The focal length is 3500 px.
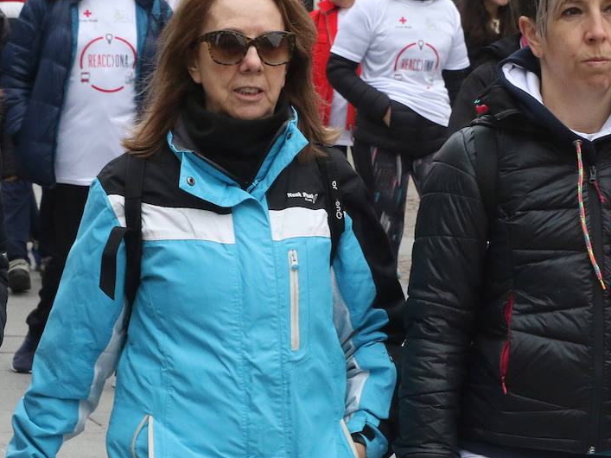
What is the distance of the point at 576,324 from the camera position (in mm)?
6672

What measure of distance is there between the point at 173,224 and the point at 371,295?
535 mm

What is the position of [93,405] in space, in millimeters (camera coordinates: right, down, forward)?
(-417, 348, 6870)

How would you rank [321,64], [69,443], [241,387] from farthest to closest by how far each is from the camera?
1. [321,64]
2. [69,443]
3. [241,387]

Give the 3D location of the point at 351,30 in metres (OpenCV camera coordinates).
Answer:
(0.23, -1.01, 17.90)

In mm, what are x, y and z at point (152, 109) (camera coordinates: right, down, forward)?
(-302, -236, 6904)

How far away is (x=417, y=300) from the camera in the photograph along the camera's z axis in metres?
6.84

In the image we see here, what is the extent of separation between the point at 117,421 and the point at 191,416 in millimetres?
209

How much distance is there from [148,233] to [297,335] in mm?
339

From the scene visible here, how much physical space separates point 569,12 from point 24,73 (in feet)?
32.0

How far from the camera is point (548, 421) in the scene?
666 centimetres

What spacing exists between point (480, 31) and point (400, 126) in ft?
2.23

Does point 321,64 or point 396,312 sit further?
point 321,64

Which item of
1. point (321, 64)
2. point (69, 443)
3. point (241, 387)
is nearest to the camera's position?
point (241, 387)

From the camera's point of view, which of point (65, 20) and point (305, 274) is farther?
point (65, 20)

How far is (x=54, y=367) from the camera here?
21.7ft

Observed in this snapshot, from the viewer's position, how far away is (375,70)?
1804cm

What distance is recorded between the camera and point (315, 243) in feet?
21.8

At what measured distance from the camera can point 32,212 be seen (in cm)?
2150

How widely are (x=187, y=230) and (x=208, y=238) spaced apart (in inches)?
1.8

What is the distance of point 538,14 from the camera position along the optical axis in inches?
276

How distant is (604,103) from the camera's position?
7.00 metres

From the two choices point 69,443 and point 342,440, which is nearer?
point 342,440
